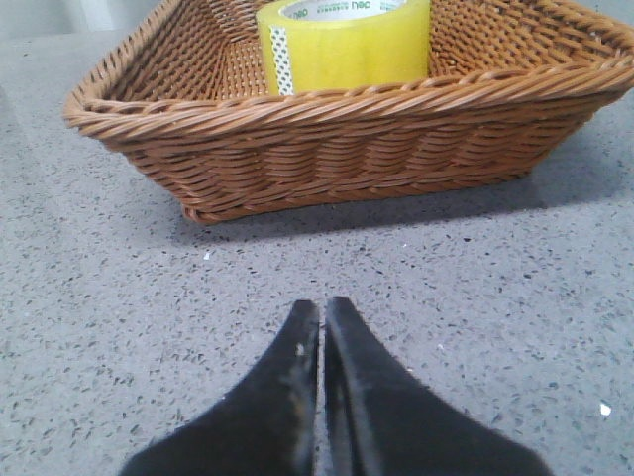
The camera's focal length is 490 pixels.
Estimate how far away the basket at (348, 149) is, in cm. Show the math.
Real size ≈ 20.5 cm
Edges: (63, 111), (593, 111)
Size in pixels = 593 - 63 = 530 px
Distance = focal length * real size / size in pixels = 490 * 20.5 / 530 = 19.0 cm
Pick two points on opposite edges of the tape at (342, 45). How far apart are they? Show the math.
Real size ≈ 10.7 cm
Edges: (260, 47), (430, 47)
Size in pixels = 430 - 260 = 170 px
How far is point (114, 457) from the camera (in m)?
0.145
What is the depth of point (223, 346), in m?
0.175
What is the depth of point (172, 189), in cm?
21.3
